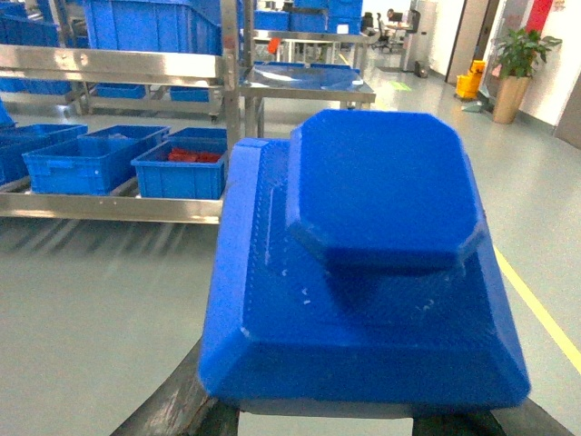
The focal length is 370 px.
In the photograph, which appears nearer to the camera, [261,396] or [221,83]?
[261,396]

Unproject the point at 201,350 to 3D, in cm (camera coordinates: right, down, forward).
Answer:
(-1.7, 2.2, 6.5)

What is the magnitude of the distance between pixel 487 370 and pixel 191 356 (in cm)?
5.4

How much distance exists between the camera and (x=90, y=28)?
3.865ft

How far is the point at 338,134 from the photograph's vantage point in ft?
0.200

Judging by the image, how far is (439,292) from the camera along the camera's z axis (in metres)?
0.062

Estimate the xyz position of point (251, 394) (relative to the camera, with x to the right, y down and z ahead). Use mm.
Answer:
(-8, 29, 63)

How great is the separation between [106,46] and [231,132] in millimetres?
504

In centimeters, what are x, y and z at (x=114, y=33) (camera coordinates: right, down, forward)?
(-59.9, -63.5, 119.1)

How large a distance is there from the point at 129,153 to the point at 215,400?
6.245 feet

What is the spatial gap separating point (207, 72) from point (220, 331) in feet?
4.377

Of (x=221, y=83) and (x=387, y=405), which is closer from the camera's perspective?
(x=387, y=405)

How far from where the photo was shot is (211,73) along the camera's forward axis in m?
1.245

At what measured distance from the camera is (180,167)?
4.852ft

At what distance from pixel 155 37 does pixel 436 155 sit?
138.8 cm

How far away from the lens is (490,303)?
0.062 metres

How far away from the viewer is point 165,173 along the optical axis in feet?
4.879

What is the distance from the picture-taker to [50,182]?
1.509m

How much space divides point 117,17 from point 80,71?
0.219 metres

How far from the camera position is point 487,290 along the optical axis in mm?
64

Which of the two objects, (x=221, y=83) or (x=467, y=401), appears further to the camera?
(x=221, y=83)
